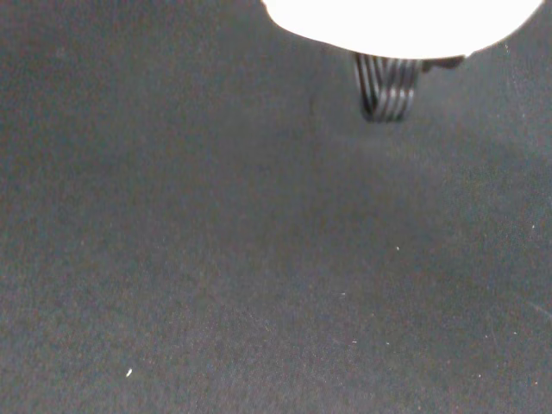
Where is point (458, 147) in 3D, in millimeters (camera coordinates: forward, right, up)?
(228, 78, 26)

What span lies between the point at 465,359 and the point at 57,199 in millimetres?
183

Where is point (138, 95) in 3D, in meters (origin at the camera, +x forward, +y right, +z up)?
(0.219, -0.058, 0.047)

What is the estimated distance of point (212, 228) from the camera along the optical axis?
220 millimetres

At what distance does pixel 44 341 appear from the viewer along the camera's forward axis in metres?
0.214

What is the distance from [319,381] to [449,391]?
0.056 metres

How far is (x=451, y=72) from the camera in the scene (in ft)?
0.752

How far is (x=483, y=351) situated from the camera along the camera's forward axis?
227mm

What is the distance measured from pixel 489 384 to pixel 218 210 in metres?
0.137

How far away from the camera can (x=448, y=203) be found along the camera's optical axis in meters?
0.227

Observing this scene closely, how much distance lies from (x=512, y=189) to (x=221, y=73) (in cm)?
13.4

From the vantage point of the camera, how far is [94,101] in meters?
0.218

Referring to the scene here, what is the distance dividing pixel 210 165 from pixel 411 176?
0.086 m

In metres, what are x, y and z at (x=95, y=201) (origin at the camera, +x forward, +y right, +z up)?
(0.217, -0.075, 0.003)

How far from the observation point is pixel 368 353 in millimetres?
223

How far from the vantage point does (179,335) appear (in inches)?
8.58

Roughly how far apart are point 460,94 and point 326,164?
0.215 feet

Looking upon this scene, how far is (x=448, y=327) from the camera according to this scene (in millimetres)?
226
